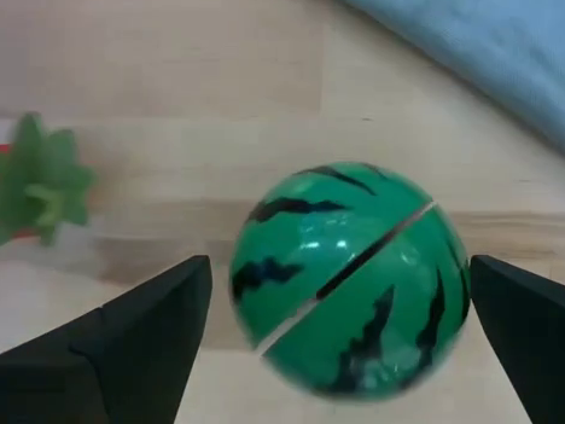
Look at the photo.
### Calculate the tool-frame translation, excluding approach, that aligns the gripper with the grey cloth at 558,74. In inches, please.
You'd move 2.3 inches right and 2.0 inches up.

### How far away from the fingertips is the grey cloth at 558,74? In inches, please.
Something like 3.2 inches.

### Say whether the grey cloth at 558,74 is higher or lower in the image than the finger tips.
The grey cloth at 558,74 is higher in the image.

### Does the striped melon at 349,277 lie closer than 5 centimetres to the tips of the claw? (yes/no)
yes

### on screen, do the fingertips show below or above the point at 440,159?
In the frame, the fingertips are below the point at 440,159.

